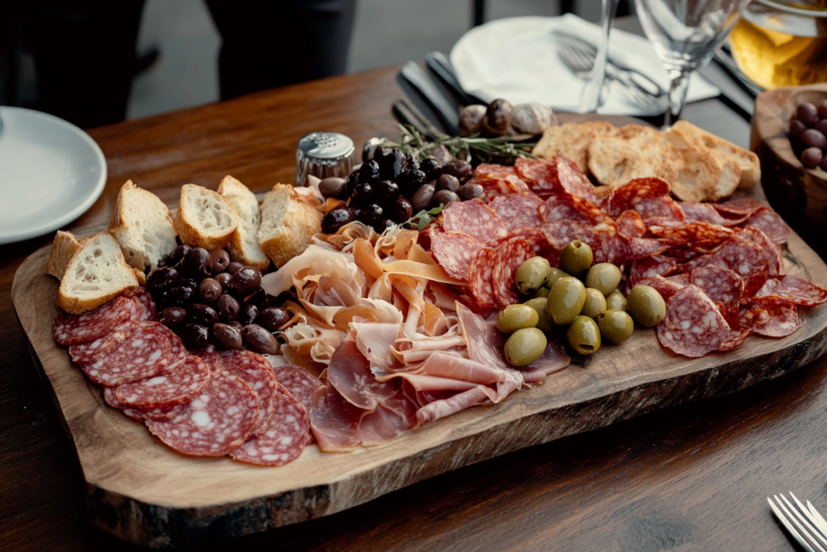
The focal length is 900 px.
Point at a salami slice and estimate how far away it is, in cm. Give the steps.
Position in the image: (211, 419)
Edges: (165, 443), (256, 397)
Span in the image = √((256 − 165)² + (443 − 397)²) = 102 px
Real span ≈ 6.0 cm
Depth = focal length × real span ÷ span in the image = 900 × 6.0 ÷ 102 = 52.9 cm
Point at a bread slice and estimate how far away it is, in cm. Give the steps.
Position in the image: (245, 223)
Edges: (231, 176), (253, 265)
Span in the image = √((253 − 231)² + (265 − 176)²) = 92 px
Real span ≈ 6.7 cm
Depth = focal length × real span ÷ span in the image = 900 × 6.7 ÷ 92 = 65.5 cm
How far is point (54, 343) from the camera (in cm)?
56.9
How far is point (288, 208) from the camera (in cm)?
63.6
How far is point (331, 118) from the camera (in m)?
0.859
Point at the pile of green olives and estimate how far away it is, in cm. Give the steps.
Position in the image: (574, 306)
Edges: (497, 318), (660, 294)
Span in the image = √((660 − 497)² + (318 − 294)²) = 165 px
Real span ≈ 10.8 cm
Depth = focal length × real span ÷ span in the image = 900 × 10.8 ÷ 165 = 58.9 cm
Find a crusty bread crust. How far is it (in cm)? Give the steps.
Position in the image: (286, 224)
Edges: (282, 265), (289, 185)
Span in the image = √((289 − 282)² + (265 − 185)²) = 80 px
Real span ≈ 5.8 cm
Depth = focal length × real span ÷ span in the image = 900 × 5.8 ÷ 80 = 65.2 cm
